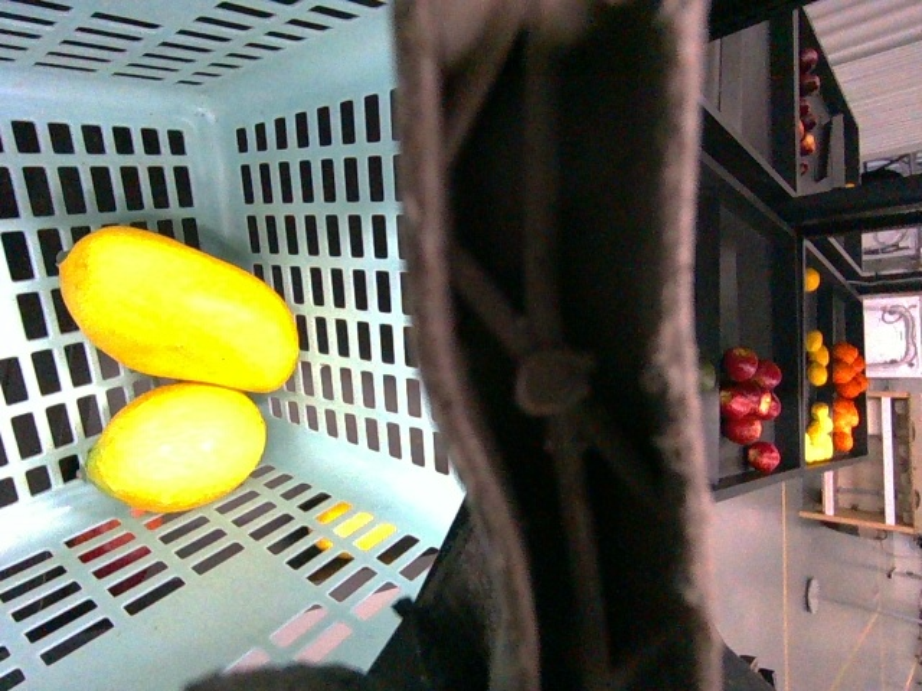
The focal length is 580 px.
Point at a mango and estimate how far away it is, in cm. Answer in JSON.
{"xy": [173, 310], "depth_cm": 23.9}
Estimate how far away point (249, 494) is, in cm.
29.8
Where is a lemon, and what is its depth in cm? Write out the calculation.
Pixel: (176, 448)
Edges: (141, 396), (211, 501)
Span in pixels = sqrt((211 - 141)^2 + (501 - 396)^2) = 126 px
Real span: about 5.9 cm
Depth = focal length * real span / span in pixels = 580 * 5.9 / 126 = 27.2 cm
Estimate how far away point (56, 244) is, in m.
0.262
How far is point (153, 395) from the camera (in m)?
0.263
